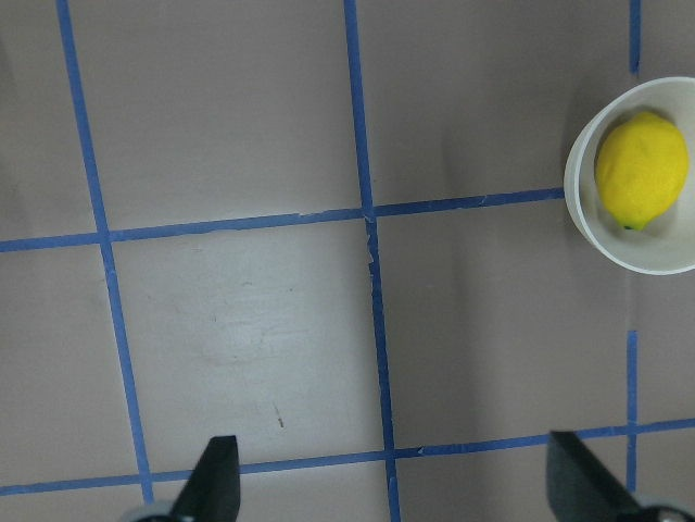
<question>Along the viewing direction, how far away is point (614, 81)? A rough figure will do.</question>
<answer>44 centimetres.</answer>
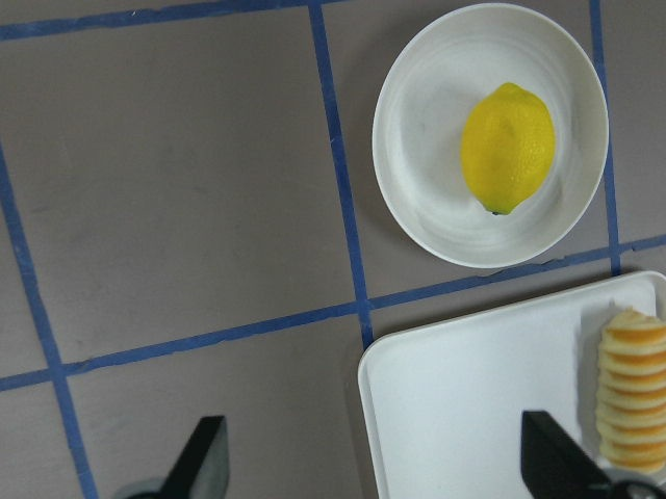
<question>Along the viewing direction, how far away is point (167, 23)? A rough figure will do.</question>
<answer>34 centimetres.</answer>
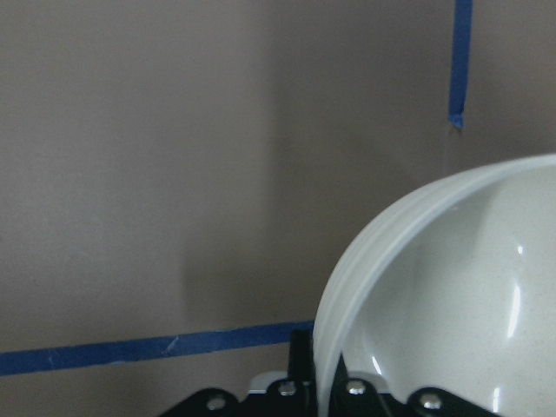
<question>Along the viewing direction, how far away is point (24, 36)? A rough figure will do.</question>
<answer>15 centimetres.</answer>
